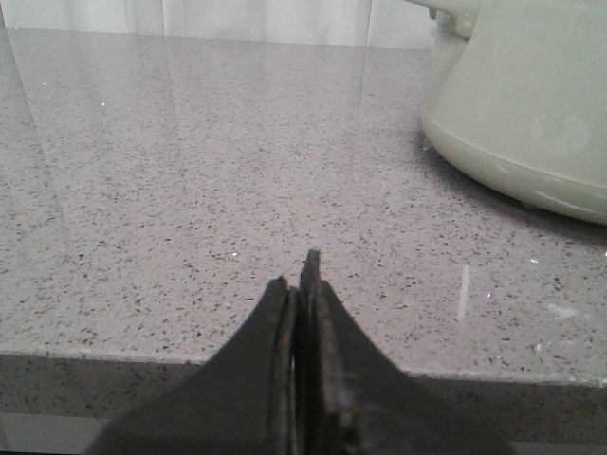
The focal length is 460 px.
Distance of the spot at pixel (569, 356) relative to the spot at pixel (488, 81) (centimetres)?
roughly 15.4 cm
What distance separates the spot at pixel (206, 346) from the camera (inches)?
roughly 7.4 in
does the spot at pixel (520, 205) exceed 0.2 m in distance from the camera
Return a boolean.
true
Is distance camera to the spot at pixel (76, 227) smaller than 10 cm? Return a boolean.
false
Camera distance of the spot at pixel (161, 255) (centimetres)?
roughly 24.1 cm
